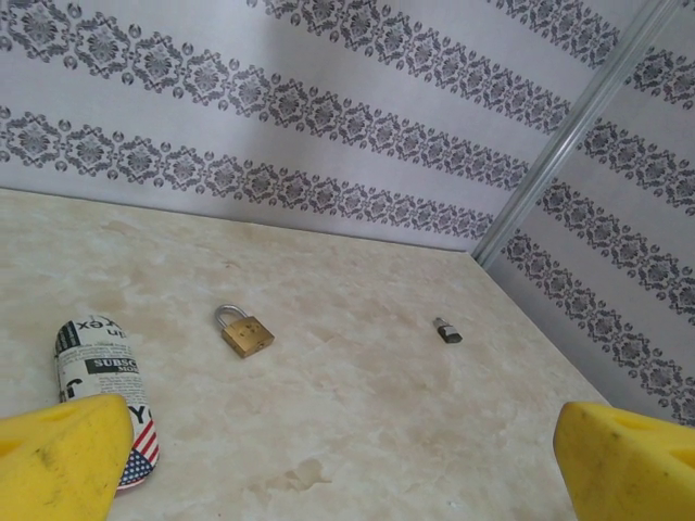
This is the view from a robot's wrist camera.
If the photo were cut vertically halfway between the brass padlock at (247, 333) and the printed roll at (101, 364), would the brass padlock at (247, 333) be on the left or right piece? right
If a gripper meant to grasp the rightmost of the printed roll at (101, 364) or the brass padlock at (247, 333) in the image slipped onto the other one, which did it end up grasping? the printed roll
